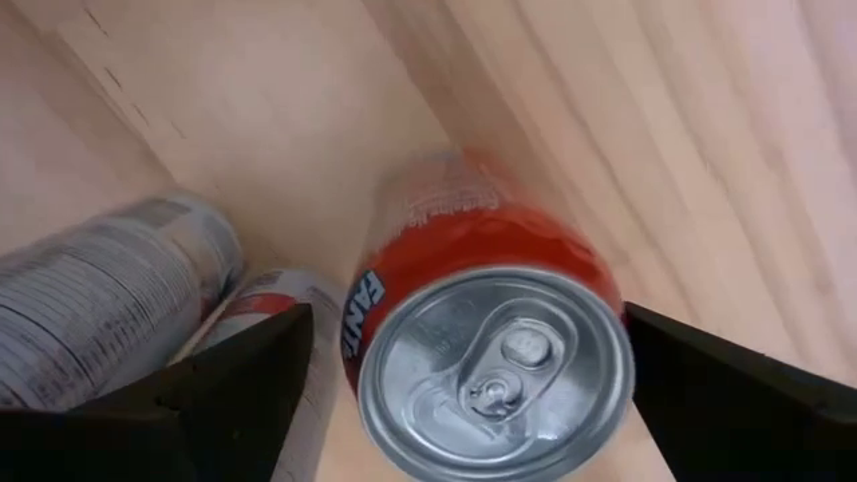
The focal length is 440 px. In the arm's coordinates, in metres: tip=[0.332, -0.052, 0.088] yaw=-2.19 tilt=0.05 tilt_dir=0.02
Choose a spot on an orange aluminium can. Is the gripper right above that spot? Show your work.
Orange aluminium can: at (486, 347)
Spot straight below the gripper: (467, 315)
Offset right in the image: about 0.001 m
Offset up in the image: about 0.009 m, after correcting for the viewing angle (in raw pixels, the point is below the landing spot)
Image right, in the arm's axes = (cos(yaw), sin(yaw)) = (cos(-2.19), sin(-2.19)) = (-0.580, -0.814)
Image up, in the arm's axes = (-sin(yaw), cos(yaw)) = (0.814, -0.580)
Move = offset right * image right + offset up * image up = 0.001 * (-0.580, -0.814) + 0.009 * (0.814, -0.580) = (0.007, -0.006) m
Target = tip + move = (0.332, -0.052) + (0.007, -0.006) = (0.339, -0.058) m
Distance to move = sqrt(0.007^2 + (-0.006)^2) = 0.009 m
Lined up (within 0.02 m)? 0.009 < 0.02, so yes
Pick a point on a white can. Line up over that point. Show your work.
White can: at (281, 288)
Spot straight below the gripper: (467, 315)
Offset right in the image: about -0.072 m
Offset up in the image: about -0.023 m, after correcting for the viewing angle (in raw pixels, the point is above the landing spot)
Image right, in the arm's axes = (cos(yaw), sin(yaw)) = (cos(-2.19), sin(-2.19)) = (-0.580, -0.814)
Image up, in the arm's axes = (-sin(yaw), cos(yaw)) = (0.814, -0.580)
Move = offset right * image right + offset up * image up = -0.072 * (-0.580, -0.814) + (-0.023) * (0.814, -0.580) = (0.023, 0.072) m
Target = tip + move = (0.332, -0.052) + (0.023, 0.072) = (0.355, 0.020) m
Distance to move = sqrt(0.023^2 + 0.072^2) = 0.076 m
Lined up to begin with (within 0.02 m)? 0.076 >= 0.02, so no
